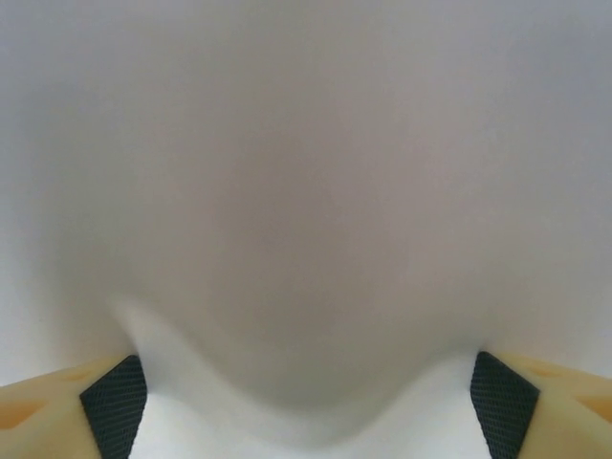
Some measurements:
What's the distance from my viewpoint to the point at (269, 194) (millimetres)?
74mm
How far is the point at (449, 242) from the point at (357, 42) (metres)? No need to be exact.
0.04m
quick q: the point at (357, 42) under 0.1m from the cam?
yes
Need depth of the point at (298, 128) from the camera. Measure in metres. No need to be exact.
0.07m
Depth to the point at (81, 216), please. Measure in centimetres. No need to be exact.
8cm
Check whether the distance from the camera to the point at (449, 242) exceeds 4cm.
yes
